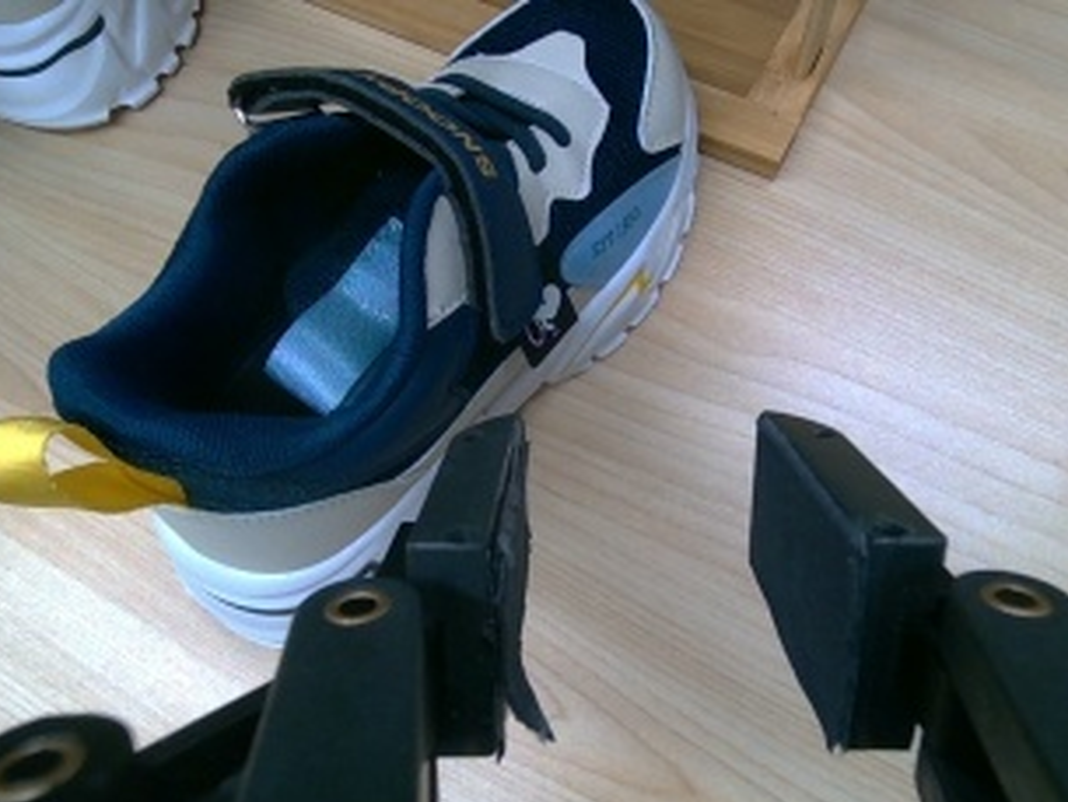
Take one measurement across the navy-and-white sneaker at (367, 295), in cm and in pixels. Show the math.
Real size ≈ 9.3 cm
Opposite edges: (215, 176), (513, 409)
Size in the image = √((513 - 215)² + (409 - 176)²) = 378 px
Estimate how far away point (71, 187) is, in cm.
28.0
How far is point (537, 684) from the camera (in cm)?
21.5
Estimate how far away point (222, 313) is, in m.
0.18
